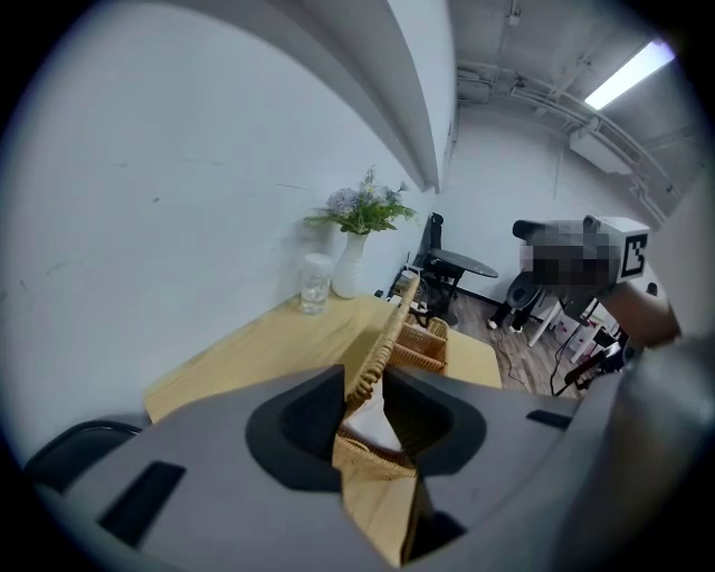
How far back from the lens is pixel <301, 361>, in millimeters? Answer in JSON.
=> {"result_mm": 303}
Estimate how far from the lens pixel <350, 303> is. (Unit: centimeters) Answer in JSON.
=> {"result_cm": 50.1}
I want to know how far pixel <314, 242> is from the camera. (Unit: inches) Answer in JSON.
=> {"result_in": 18.6}
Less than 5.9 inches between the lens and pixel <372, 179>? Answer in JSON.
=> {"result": false}
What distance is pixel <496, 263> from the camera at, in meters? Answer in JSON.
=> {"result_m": 2.218}
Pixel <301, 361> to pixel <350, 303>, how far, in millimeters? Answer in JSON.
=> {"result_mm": 235}
